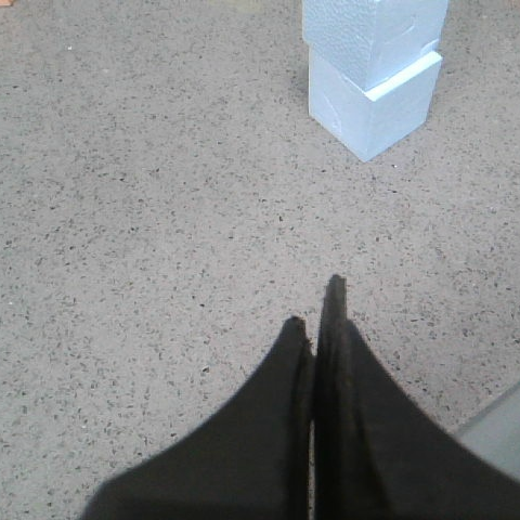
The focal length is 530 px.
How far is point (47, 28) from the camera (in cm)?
42.5
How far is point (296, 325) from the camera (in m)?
0.12
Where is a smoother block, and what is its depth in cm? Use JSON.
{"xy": [368, 119], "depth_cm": 32.5}
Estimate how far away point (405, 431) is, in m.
0.07
